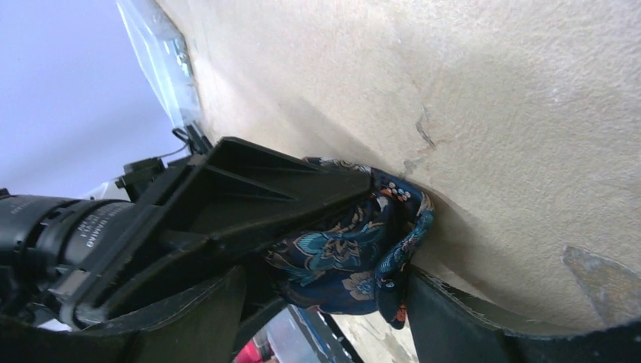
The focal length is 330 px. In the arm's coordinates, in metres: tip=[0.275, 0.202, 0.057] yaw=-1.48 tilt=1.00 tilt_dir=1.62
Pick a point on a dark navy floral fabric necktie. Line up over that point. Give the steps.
Dark navy floral fabric necktie: pixel (341, 260)
Where the gripper would land: (402, 222)
Error right in the picture: about 0.004 m
Error up in the picture: about 0.004 m
Picture right, in the arm's axes = (cos(yaw), sin(yaw)) = (cos(-1.48), sin(-1.48)) = (0.091, -0.996)
Picture up, in the arm's axes = (-sin(yaw), cos(yaw)) = (0.996, 0.091)
Move = error right * picture right + error up * picture up = 0.004 * (0.091, -0.996) + 0.004 * (0.996, 0.091) = (0.004, -0.004) m
New position = tip + move = (0.275, 0.202) + (0.004, -0.004) = (0.279, 0.198) m
Length of the move = sqrt(0.004^2 + (-0.004)^2) = 0.006 m
Lined up before the move (within 0.02 m)? 0.006 < 0.02, so yes
